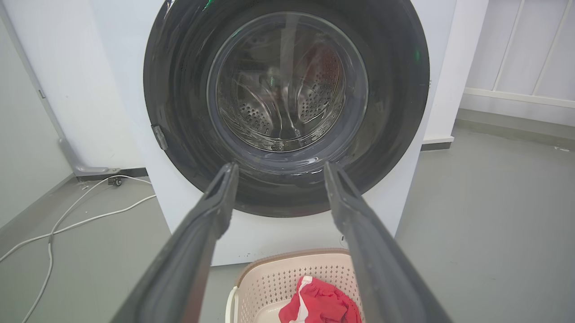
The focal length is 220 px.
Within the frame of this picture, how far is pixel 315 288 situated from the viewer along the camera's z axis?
1.656 ft

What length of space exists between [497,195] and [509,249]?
0.969 ft

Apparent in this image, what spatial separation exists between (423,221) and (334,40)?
2.347 feet

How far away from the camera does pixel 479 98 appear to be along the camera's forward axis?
4.856 ft

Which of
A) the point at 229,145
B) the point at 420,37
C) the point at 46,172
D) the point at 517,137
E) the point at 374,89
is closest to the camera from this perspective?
the point at 420,37

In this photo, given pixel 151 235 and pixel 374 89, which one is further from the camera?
pixel 151 235

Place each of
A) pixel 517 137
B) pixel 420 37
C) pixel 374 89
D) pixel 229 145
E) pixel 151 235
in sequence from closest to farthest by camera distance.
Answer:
pixel 420 37
pixel 374 89
pixel 229 145
pixel 151 235
pixel 517 137

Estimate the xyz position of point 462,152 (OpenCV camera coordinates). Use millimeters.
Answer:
(962, -10, 1173)

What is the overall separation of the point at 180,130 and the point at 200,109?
5.4cm

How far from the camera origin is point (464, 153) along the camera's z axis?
3.816ft

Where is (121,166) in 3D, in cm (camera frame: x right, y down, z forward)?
(-81.7, 5.8, 110.2)

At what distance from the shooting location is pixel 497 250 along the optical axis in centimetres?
64.7

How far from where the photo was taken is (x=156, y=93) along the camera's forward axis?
14.34 inches

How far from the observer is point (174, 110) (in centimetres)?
38.9

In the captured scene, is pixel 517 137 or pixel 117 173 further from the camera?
pixel 517 137

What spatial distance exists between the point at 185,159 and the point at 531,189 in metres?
1.307

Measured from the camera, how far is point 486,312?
50.3 centimetres

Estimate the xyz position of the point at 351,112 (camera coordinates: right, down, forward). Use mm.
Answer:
(142, -90, 469)

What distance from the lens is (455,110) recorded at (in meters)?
1.128

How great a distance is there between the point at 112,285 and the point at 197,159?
53.6 cm

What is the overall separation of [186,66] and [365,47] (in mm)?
298

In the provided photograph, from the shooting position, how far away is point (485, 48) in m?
1.325

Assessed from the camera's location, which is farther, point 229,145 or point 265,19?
point 229,145
